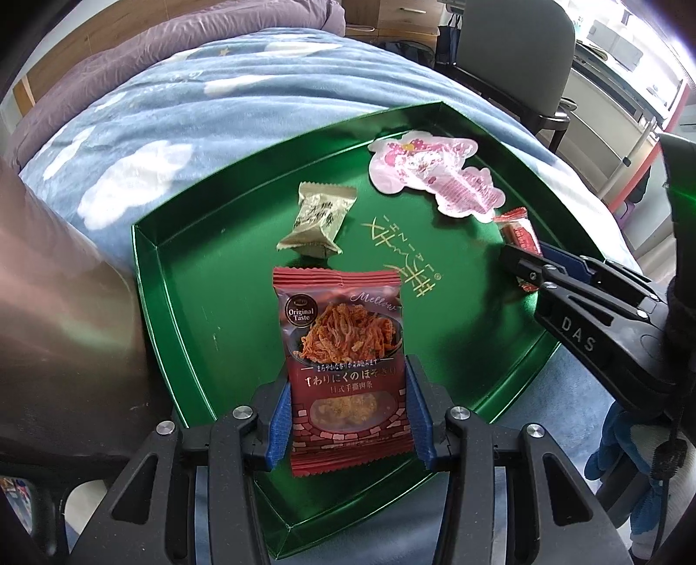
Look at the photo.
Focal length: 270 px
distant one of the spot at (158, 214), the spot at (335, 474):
The spot at (158, 214)
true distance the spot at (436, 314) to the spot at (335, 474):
0.107 metres
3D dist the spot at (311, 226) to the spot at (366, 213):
0.052 metres
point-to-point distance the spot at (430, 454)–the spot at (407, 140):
0.237 metres
